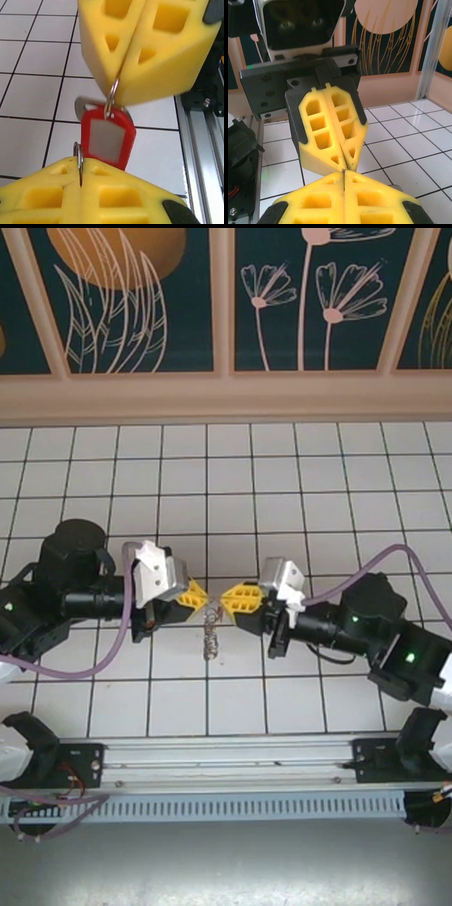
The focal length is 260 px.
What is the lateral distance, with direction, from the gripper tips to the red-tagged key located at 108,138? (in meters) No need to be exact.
Approximately 0.01m to the right.
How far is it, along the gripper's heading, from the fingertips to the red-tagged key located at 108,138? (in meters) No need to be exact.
Something like 0.01m.
